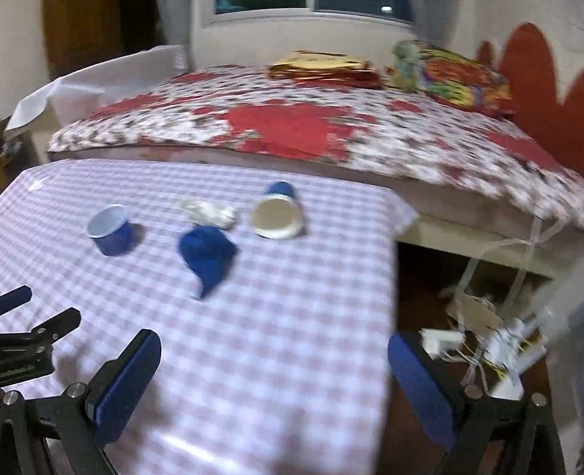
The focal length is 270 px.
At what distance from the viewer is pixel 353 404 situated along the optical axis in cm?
22.4

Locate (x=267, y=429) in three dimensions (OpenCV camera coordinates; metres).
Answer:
(-0.020, 0.177, 0.206)

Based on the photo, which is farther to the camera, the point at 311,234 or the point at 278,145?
the point at 278,145

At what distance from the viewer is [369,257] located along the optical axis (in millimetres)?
375

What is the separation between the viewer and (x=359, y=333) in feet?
0.94

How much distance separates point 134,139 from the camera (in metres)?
0.62

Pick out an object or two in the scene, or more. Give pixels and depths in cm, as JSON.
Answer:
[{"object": "dark floor", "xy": [418, 289], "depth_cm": 87.1}, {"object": "bright pillow", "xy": [453, 75], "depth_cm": 94.1}, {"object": "bed", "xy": [292, 133], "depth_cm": 56.7}]

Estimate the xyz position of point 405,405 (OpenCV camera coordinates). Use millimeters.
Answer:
(313, 440, 578)

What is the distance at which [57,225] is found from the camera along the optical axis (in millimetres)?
434

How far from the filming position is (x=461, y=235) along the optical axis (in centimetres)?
59.3

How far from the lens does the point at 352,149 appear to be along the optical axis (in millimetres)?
537

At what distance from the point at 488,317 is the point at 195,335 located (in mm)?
836

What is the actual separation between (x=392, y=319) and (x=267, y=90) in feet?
2.82

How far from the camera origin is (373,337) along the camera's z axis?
0.28 meters

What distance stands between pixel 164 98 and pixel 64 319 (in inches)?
41.07

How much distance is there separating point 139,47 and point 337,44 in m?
1.96

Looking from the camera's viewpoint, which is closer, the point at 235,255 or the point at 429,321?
the point at 235,255

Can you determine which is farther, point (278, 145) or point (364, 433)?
point (278, 145)
